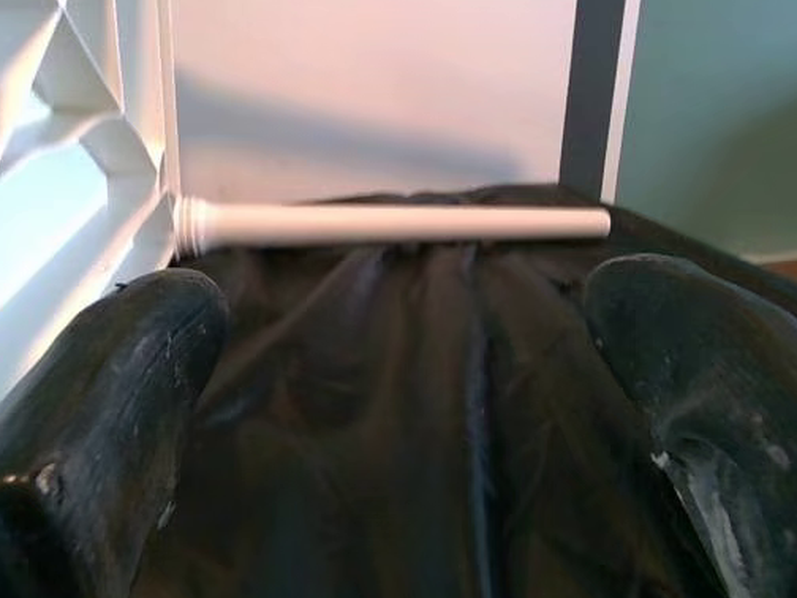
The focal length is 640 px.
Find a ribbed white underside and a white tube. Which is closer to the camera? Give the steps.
Ribbed white underside: at (26, 32), depth: about 24.5 cm
White tube: at (391, 225), depth: about 50.2 cm
Compare the depths: 24.5 < 50.2
Closer: ribbed white underside
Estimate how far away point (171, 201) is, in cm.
48.2
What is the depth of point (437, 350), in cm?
37.0
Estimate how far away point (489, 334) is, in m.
0.387
